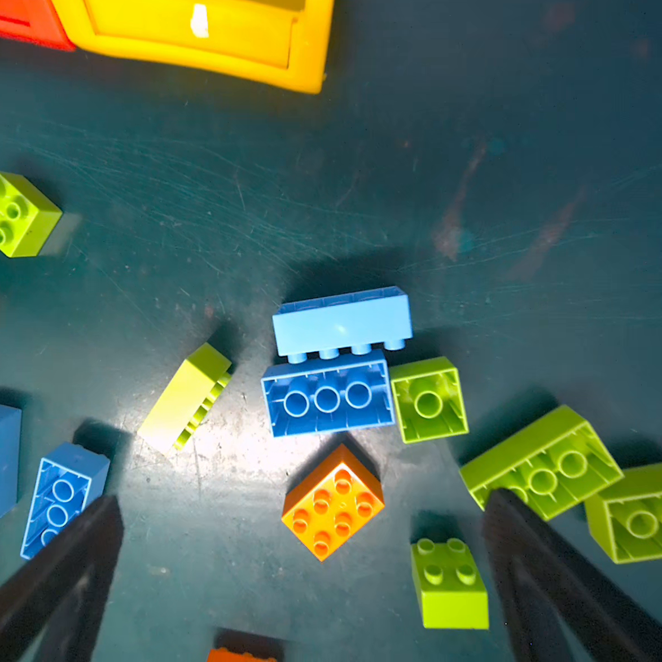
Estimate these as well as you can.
Q1. Between the small green brick at pixel 447,584 and the orange square brick at pixel 333,500, which would max() with key set to pixel x return, the small green brick at pixel 447,584 or the orange square brick at pixel 333,500?
A: the orange square brick B: the small green brick
A1. B

Q2. From the camera, which is not to the right of the other, the small green brick at pixel 447,584 or the orange square brick at pixel 333,500?
A: the orange square brick B: the small green brick
A2. A

